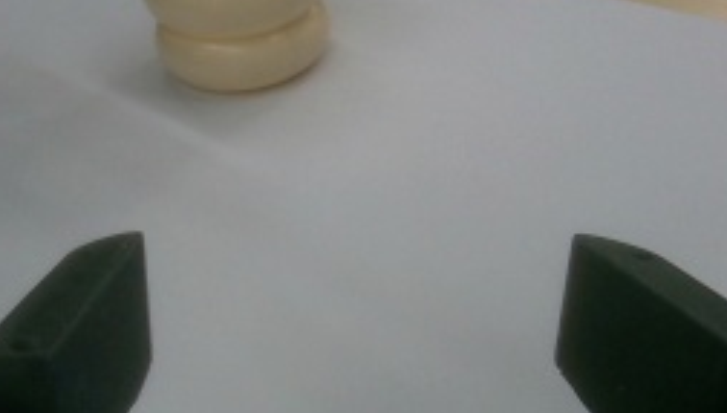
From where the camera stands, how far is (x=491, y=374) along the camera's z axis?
0.22 metres

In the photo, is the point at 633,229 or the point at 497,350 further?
the point at 633,229

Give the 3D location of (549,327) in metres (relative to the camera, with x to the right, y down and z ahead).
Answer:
(0.065, 0.043, 0.230)

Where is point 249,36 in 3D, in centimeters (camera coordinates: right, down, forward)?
(-6.0, -8.9, 32.7)

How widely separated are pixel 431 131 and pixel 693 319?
0.25 metres

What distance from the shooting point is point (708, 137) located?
0.31 m

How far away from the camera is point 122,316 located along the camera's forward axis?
83mm

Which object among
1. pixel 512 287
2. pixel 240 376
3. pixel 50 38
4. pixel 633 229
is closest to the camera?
pixel 240 376

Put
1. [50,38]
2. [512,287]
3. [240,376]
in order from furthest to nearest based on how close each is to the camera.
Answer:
1. [50,38]
2. [512,287]
3. [240,376]

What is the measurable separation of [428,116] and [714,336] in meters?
0.26

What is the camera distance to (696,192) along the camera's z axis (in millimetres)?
282

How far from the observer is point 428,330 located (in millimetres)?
229

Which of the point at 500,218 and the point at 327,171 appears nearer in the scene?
the point at 500,218

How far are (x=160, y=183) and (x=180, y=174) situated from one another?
1.1 cm

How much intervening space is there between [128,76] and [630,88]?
0.28 meters

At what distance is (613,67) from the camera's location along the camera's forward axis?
0.36 metres

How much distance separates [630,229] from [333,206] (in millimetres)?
122

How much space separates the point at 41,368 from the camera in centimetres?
6.1

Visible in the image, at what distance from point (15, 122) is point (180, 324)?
0.19 metres

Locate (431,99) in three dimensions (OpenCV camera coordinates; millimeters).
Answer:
(35, -56, 341)

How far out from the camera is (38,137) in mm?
325

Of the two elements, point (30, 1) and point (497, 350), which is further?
point (30, 1)

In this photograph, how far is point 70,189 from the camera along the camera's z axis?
29.2cm
